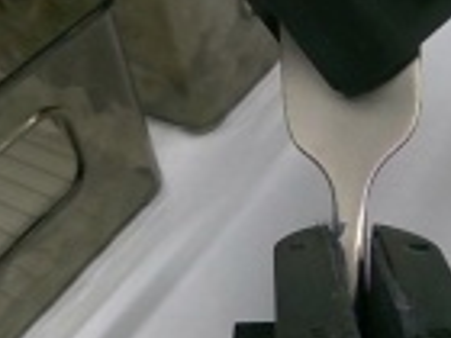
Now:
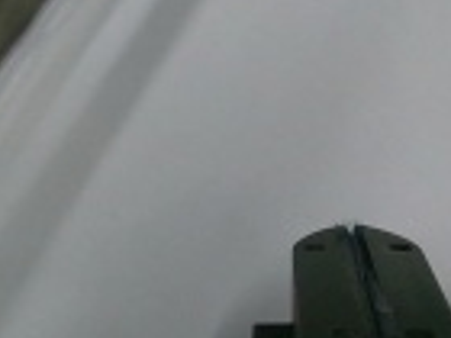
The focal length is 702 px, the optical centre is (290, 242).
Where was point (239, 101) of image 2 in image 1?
out of view
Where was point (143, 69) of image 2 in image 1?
out of view
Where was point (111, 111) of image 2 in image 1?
out of view
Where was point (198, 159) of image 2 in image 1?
out of view
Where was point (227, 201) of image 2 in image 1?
out of view
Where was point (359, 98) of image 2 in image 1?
out of view
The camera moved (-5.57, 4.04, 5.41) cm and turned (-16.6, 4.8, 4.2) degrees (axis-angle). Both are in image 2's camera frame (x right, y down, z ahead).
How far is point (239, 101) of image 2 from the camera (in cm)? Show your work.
Same point in image 1: out of view, so can't triangulate
Estimated depth ~ 14.3 cm
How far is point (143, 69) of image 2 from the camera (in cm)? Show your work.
Same point in image 1: out of view, so can't triangulate
Estimated depth ~ 14.7 cm
